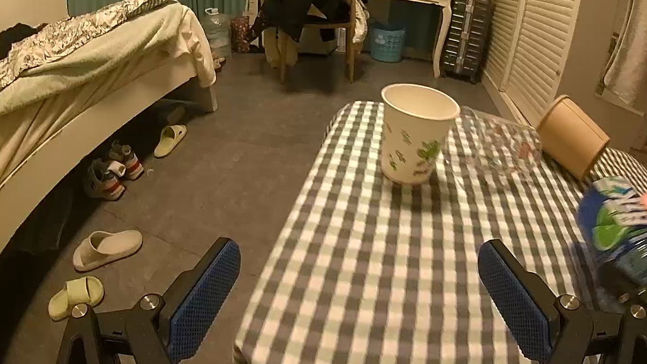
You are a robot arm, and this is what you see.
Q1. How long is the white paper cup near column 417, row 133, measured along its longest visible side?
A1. I'd put the white paper cup near column 417, row 133 at 0.098m.

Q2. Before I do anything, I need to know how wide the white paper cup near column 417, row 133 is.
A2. Somewhere near 0.059m.

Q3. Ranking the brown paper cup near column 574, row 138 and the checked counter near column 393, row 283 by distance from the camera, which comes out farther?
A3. the brown paper cup

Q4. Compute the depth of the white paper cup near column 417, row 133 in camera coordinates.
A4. Estimated at 0.238m.

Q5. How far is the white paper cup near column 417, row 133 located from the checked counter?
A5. Estimated: 0.122m.

